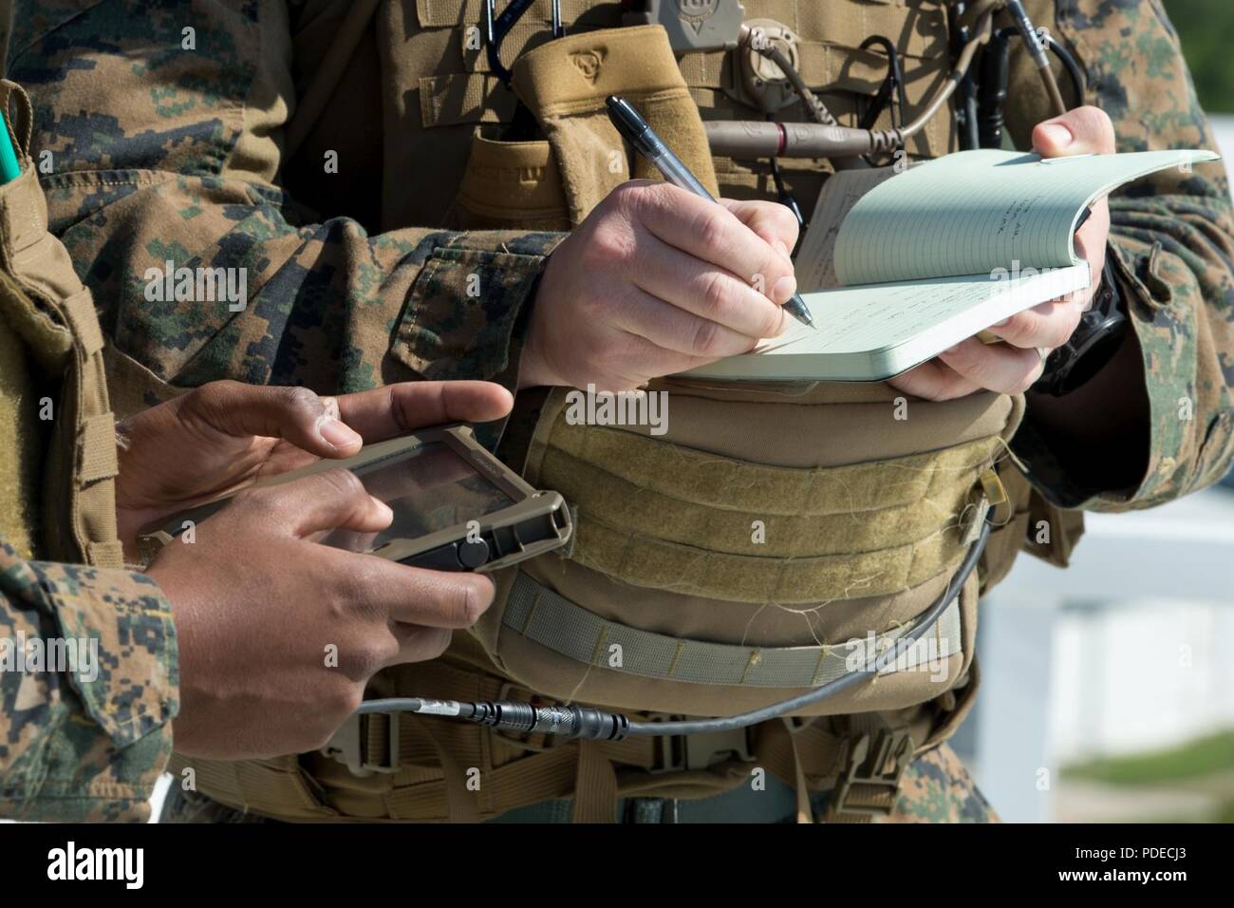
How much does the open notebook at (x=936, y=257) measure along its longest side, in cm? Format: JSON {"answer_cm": 23.9}
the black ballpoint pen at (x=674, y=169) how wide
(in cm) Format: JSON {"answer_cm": 1.0}
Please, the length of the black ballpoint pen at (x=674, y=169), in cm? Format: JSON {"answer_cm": 12.9}
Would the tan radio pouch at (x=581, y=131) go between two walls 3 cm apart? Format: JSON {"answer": false}
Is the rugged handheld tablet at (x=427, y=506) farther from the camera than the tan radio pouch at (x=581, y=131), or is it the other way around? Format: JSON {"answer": "tan radio pouch"}
